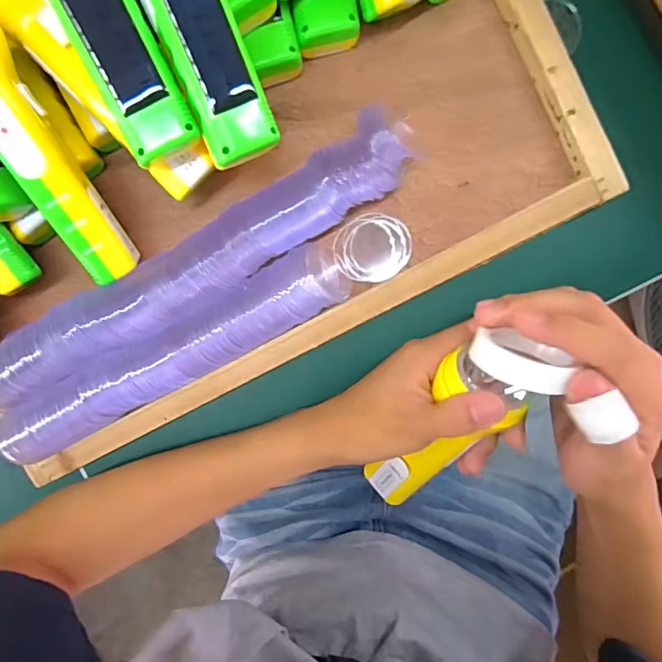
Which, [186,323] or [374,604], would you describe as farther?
[374,604]

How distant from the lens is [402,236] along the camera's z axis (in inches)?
13.82

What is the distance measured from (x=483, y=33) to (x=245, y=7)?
16.6 cm

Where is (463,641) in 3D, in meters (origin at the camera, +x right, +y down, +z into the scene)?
(0.115, 0.273, 0.400)

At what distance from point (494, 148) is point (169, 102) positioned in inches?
8.82

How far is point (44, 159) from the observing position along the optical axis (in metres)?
0.278

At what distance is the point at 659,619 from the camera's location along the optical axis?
0.347 m

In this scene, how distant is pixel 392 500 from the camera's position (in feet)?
1.221

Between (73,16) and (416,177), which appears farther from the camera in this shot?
(416,177)

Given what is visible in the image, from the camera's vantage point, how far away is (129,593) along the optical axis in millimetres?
941

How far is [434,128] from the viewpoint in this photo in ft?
1.150

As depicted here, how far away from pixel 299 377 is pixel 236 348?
5.8 centimetres

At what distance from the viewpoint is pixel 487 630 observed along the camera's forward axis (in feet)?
1.380

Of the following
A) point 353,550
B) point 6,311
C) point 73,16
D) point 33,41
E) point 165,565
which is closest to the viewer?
point 73,16

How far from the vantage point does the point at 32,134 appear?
0.272 metres

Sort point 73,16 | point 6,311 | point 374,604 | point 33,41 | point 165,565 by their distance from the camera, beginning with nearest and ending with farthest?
point 73,16
point 33,41
point 6,311
point 374,604
point 165,565

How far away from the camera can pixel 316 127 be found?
36.5cm

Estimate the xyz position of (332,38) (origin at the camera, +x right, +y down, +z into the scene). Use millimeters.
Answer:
(-1, -193, 327)

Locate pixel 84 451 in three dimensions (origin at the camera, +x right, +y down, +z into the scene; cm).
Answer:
(-18.9, 9.3, 33.5)

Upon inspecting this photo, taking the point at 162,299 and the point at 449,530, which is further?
the point at 449,530

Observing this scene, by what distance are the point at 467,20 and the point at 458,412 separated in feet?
0.907

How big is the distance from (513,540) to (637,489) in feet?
0.757

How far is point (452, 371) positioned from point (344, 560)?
25.3 centimetres
